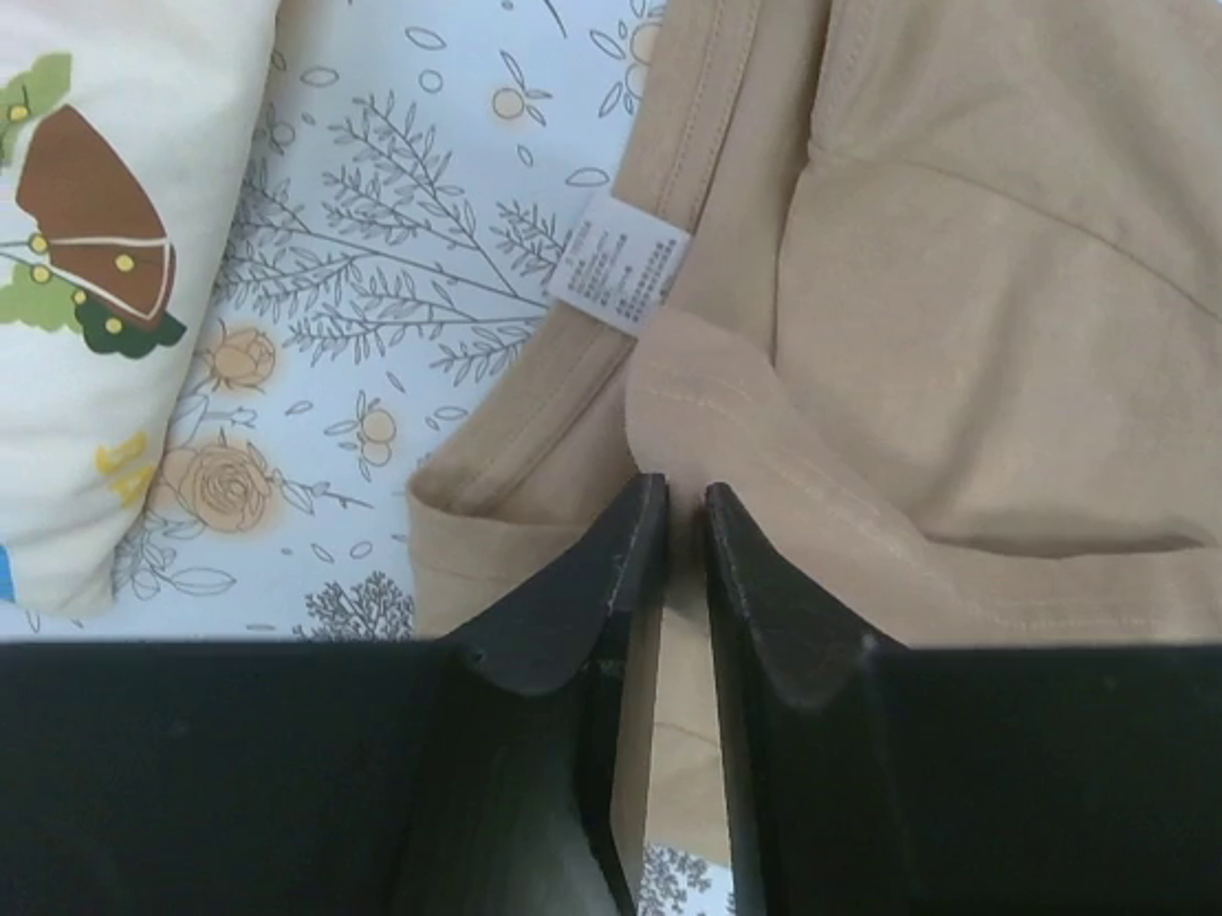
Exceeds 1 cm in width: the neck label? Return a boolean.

true

